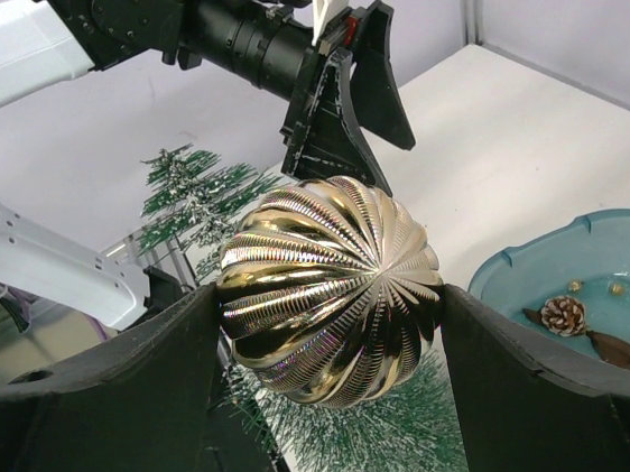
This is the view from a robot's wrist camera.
Guess how far the surface at column 475, row 125 is from the lens.
74.0 cm
Give the depth of the surface at column 571, row 434 relative to the camera.
6.4 cm
Say the depth of the surface at column 18, row 56.
30.3 cm
